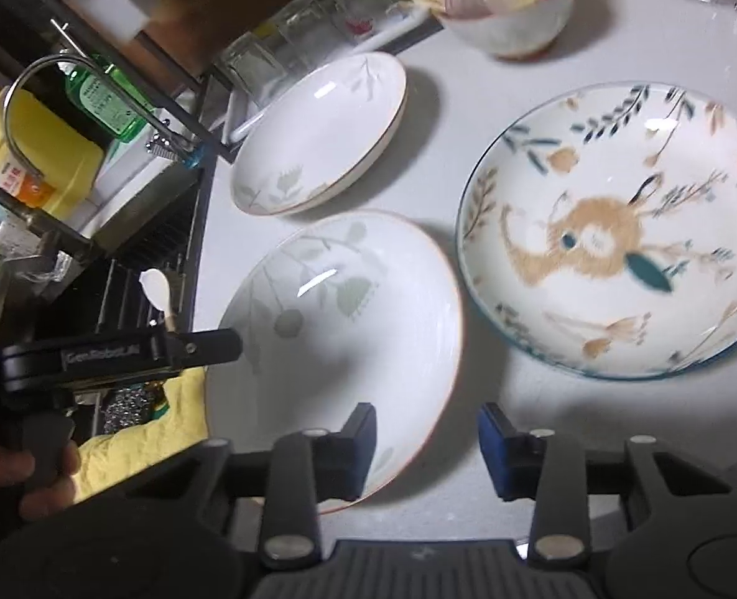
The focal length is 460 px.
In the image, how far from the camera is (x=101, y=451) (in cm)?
38.9

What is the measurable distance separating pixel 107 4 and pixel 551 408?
1.607 feet

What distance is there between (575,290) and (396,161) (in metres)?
0.18

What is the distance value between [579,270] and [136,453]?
1.259ft

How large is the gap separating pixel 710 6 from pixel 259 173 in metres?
0.44

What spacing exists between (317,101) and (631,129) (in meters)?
0.29

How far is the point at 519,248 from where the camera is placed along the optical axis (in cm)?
24.5

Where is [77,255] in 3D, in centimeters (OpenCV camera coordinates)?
(-49.3, -7.3, 66.1)

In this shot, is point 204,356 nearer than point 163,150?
Yes

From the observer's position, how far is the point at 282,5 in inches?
16.90

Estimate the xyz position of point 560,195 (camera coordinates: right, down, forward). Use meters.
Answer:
(0.110, -0.061, 0.245)

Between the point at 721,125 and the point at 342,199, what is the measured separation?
0.28 meters

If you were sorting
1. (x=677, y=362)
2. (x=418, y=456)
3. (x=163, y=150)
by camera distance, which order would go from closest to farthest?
(x=677, y=362) → (x=418, y=456) → (x=163, y=150)

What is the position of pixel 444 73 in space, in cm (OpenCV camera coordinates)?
(6.2, -20.0, 36.7)

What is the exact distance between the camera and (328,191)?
0.32 meters

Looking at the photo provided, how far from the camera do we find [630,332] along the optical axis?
19.2 cm

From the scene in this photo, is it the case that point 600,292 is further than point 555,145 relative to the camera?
No

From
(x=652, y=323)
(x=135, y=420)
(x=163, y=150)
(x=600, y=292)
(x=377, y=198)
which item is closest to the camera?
(x=652, y=323)

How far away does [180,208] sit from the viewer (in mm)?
572

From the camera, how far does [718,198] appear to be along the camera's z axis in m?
0.19

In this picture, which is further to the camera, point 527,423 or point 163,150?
point 163,150

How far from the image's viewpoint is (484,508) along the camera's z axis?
0.20m

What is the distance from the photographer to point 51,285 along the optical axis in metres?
0.71
